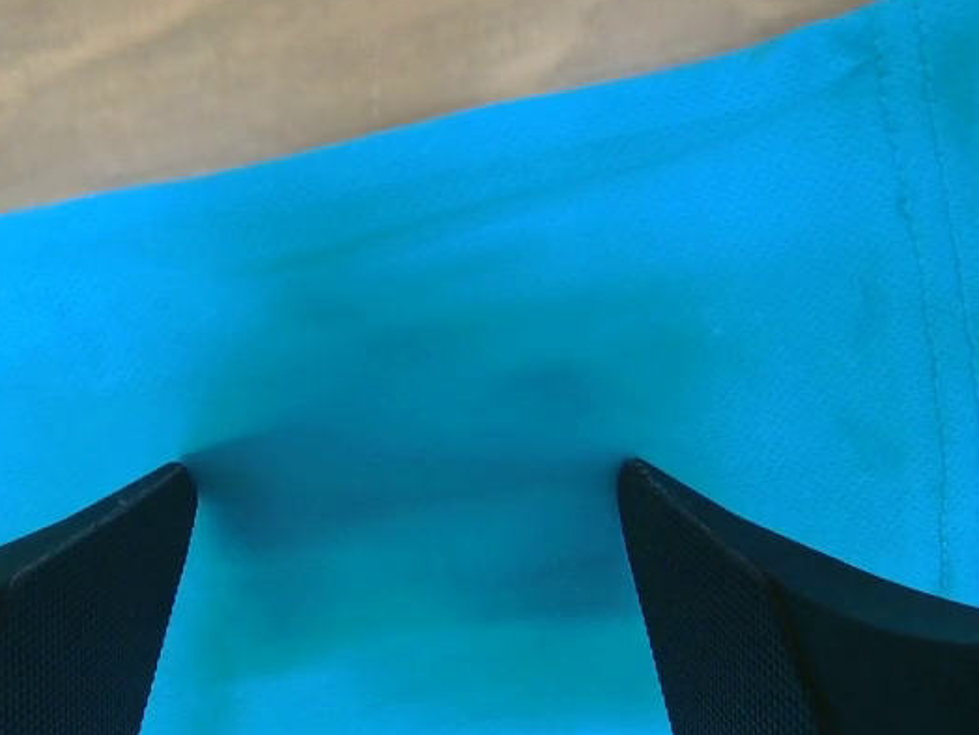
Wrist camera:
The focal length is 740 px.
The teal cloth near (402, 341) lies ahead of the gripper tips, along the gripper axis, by 2.0cm.
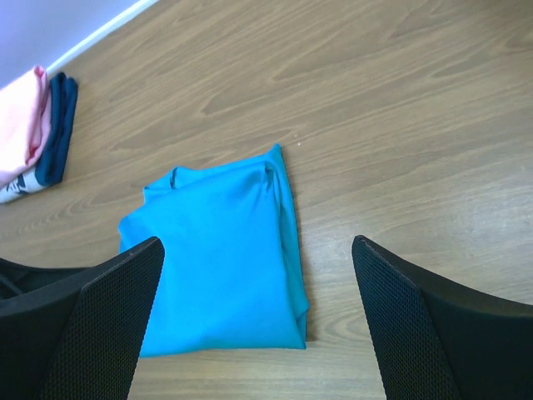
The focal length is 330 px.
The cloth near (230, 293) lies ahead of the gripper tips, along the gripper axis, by 6.0cm.
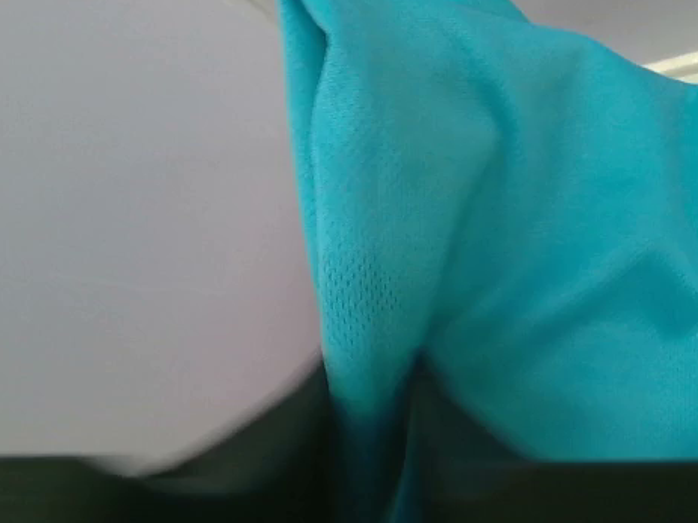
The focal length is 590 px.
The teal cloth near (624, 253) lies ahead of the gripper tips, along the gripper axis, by 3.4cm.
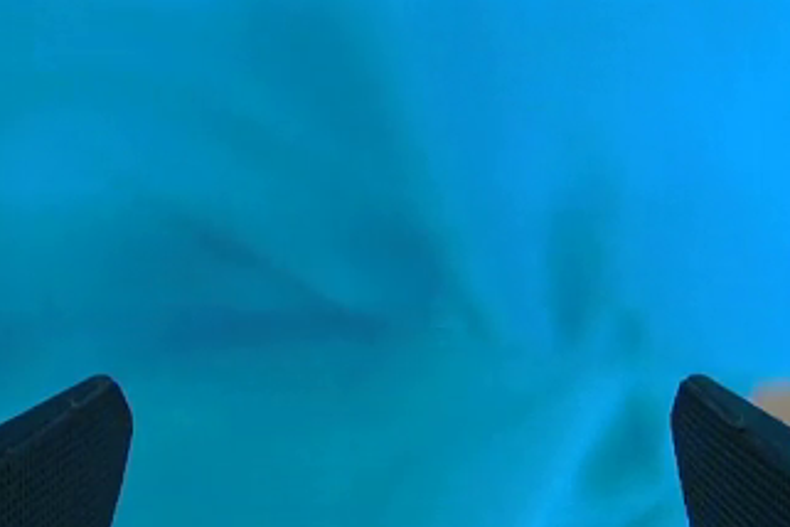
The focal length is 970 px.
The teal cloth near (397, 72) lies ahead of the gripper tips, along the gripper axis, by 7.5cm.
